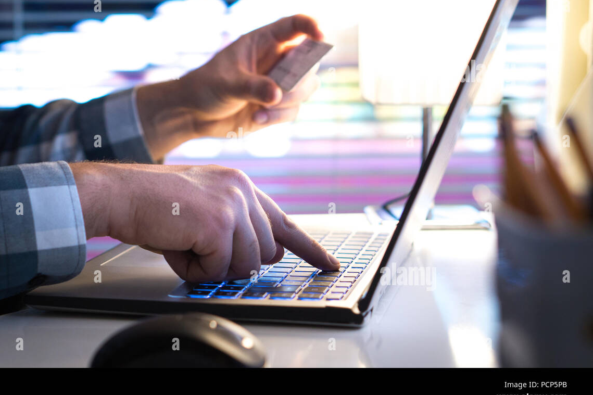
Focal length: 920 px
distance camera to the shirt sleeve near (24,128) ... 111.4 cm
the black computer mouse depth value ... 55.1 cm
the table lamp z distance from camera ... 108.1 cm
